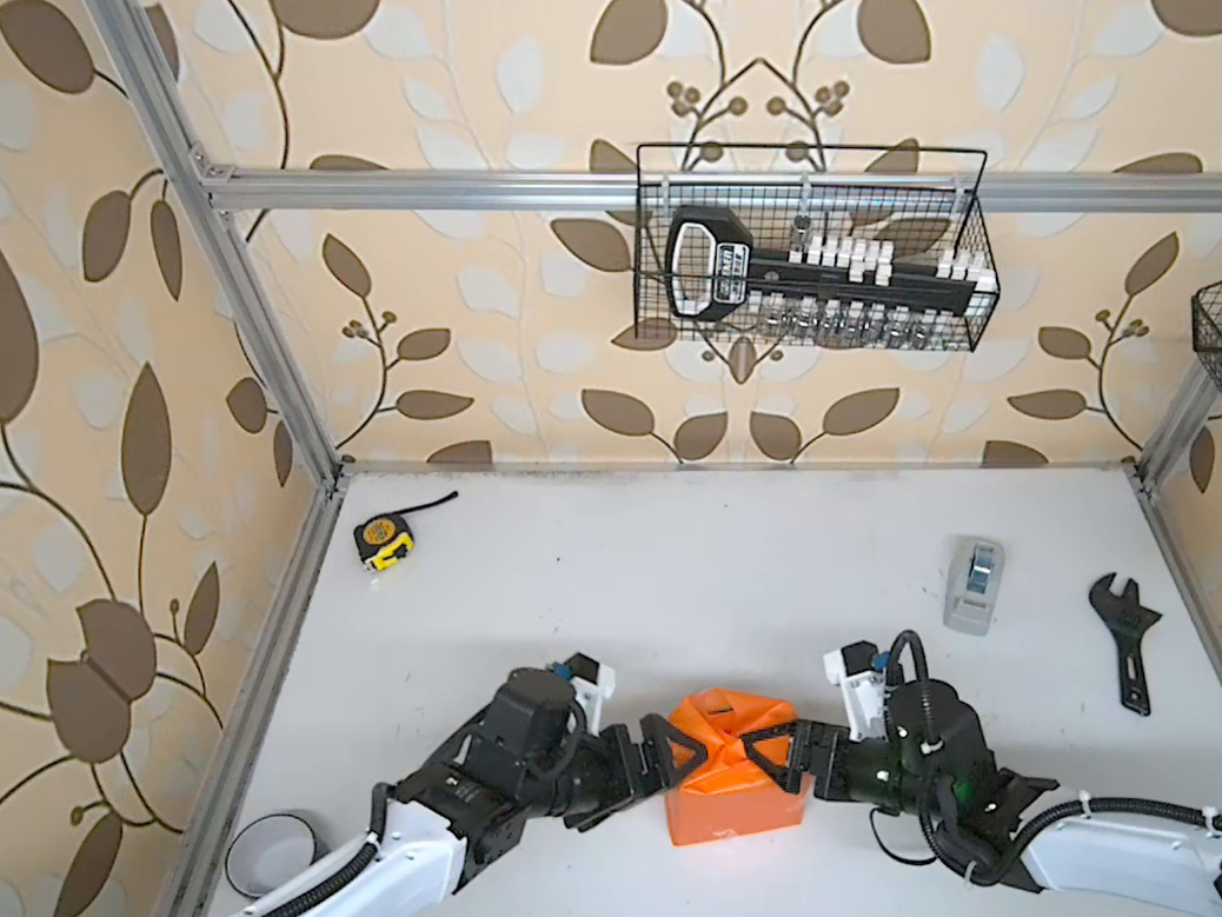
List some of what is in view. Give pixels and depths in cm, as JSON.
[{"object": "yellow tape measure", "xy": [380, 538], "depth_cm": 110.9}, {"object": "back wire basket", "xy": [868, 247], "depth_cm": 82.4}, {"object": "socket set rail", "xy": [715, 267], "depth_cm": 85.6}, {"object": "black adjustable wrench", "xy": [1123, 613], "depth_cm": 106.0}]
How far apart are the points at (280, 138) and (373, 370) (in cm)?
30.1
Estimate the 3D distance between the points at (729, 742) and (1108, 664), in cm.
51.7
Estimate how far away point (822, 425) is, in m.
1.21
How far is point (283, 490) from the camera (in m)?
1.17
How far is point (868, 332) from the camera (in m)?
0.90
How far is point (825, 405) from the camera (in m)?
1.18
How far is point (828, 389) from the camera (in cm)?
116.1
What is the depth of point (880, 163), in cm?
92.2
